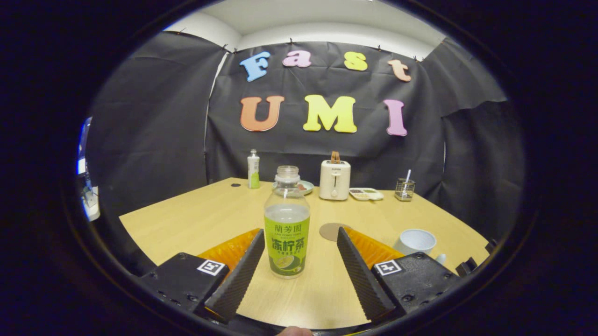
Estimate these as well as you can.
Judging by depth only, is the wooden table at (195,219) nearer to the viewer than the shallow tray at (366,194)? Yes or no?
yes
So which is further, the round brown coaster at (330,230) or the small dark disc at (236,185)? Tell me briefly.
Probably the small dark disc.
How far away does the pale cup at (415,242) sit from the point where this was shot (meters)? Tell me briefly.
0.170 meters from the camera.
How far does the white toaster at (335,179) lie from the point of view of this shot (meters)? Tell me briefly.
Estimated at 0.570 meters.
